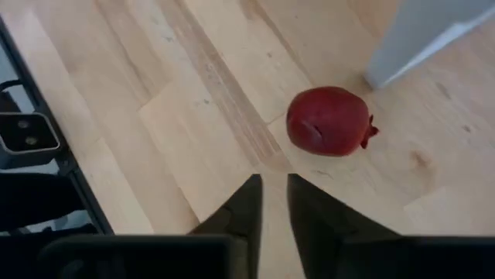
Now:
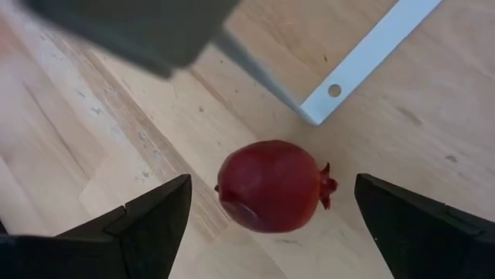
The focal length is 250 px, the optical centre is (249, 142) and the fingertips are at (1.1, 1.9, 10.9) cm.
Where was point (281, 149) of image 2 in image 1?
[347, 95]
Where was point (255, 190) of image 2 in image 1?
[324, 119]
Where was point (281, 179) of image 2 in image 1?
[344, 115]
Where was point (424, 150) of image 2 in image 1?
[447, 119]
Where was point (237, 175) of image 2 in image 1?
[311, 107]
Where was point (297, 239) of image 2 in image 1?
[329, 172]
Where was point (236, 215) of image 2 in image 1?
[302, 137]
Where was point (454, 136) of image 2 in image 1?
[473, 112]
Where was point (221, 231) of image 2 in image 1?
[266, 158]
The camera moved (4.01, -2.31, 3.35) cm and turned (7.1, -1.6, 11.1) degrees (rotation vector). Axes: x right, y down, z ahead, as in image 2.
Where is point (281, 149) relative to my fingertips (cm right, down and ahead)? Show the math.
Match in image 1: (347, 95)
Lens distortion: small
Corrected for the turn = (347, 95) rotated by (-7.1, 1.6, -11.1) degrees = (345, 108)
Shift in x = 345 − 281 = 64 px
Pixels from centre = 345 − 249 = 96 px
Depth = (focal length × move right − pixels from centre × move ahead) ÷ shift = (250 × 4.01 − 96 × 3.35) ÷ 64 = (1002.5 − 321.6) ÷ 64 = 680.9 ÷ 64 = 10.6 cm
Right of the camera = (x − centre x) × depth ÷ focal length = (281 − 249) × 10.6 ÷ 250 = 1.4 cm
Down from the camera = (y − centre y) × depth ÷ focal length = (149 − 142) × 10.6 ÷ 250 = 0.3 cm
Offset = (right, down, depth) − fingertips = (1.4, 0.3, 10.6) − (1.1, 1.9, 10.9) = (0.3, -1.6, -0.3) cm
Between the fingers? maybe
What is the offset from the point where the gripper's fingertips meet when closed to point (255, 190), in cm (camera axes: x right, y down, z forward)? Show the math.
Match in image 1: (324, 119)
Lens distortion: small
Corrected for the turn = (324, 119) rotated by (-7.1, 1.6, -11.1) degrees = (328, 135)
Shift in x = 328 − 255 = 73 px
Pixels from centre = 328 − 249 = 79 px
Depth = (focal length × move right − pixels from centre × move ahead) ÷ shift = (250 × 4.01 − 79 × 3.35) ÷ 73 = (1002.5 − 264.65) ÷ 73 = 737.85 ÷ 73 = 10.1 cm
Right of the camera = (x − centre x) × depth ÷ focal length = (255 − 249) × 10.1 ÷ 250 = 0.2 cm
Down from the camera = (y − centre y) × depth ÷ focal length = (190 − 142) × 10.1 ÷ 250 = 1.9 cm
Offset = (right, down, depth) − fingertips = (0.2, 1.9, 10.1) − (1.1, 1.9, 10.9) = (-0.9, 0.0, -0.8) cm
Between the fingers? yes
